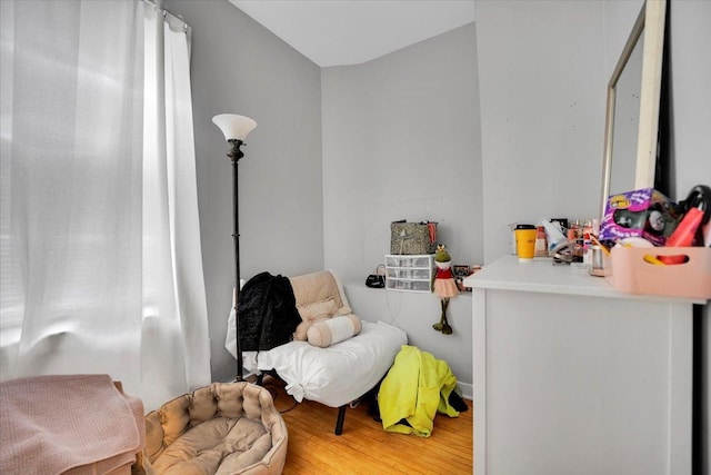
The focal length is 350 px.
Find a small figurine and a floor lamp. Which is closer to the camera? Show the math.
Small figurine: at (443, 286), depth ≈ 243.1 cm
Floor lamp: at (234, 154), depth ≈ 207.0 cm
Compare the depths: 207.0 < 243.1
Closer: floor lamp
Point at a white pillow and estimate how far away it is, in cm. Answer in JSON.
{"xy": [333, 330], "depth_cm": 227.3}
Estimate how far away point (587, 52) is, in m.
1.89
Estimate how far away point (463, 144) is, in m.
2.68
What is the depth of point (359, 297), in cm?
288.3
